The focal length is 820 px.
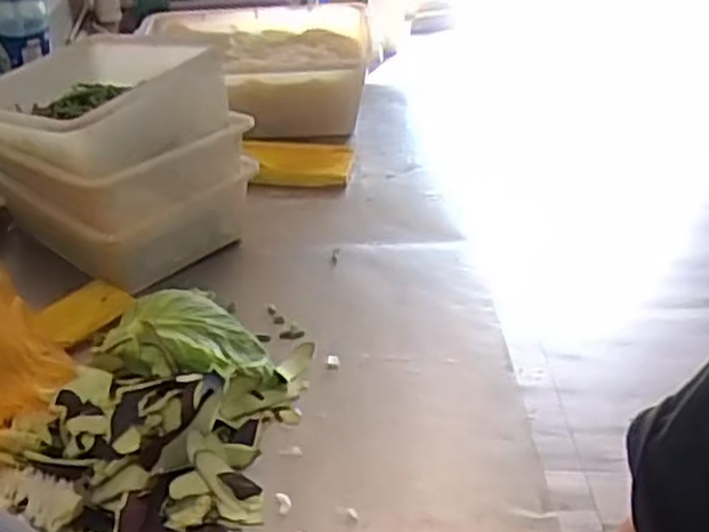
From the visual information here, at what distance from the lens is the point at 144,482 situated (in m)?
0.713

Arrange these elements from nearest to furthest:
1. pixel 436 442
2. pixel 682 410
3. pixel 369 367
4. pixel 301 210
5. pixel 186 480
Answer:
pixel 682 410
pixel 186 480
pixel 436 442
pixel 369 367
pixel 301 210

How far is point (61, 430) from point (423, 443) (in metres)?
0.350

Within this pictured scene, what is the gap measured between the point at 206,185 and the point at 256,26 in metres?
0.475

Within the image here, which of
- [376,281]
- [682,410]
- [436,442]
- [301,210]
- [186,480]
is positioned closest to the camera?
[682,410]

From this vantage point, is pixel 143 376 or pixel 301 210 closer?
pixel 143 376

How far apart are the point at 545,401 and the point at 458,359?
1129 mm

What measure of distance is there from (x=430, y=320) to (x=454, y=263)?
131mm

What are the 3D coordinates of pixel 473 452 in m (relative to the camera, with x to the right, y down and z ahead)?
(0.112, 0.179, 0.798)

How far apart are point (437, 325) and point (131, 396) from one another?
371mm

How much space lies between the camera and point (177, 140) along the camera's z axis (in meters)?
0.924

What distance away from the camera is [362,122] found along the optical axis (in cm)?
136.6

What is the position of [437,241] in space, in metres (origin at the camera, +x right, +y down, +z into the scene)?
(0.104, -0.029, 1.111)

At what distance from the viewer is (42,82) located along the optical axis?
111.7cm

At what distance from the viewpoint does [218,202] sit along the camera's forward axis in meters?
1.021

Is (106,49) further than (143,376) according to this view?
Yes

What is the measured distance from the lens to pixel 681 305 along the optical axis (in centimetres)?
230.8

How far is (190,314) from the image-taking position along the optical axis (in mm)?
874

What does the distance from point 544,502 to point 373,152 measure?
684mm

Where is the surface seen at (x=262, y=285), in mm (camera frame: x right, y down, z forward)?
(-112, 24, 994)

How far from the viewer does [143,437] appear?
0.732 m

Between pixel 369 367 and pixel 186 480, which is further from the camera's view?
pixel 369 367

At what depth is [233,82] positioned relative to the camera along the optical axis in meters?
1.216
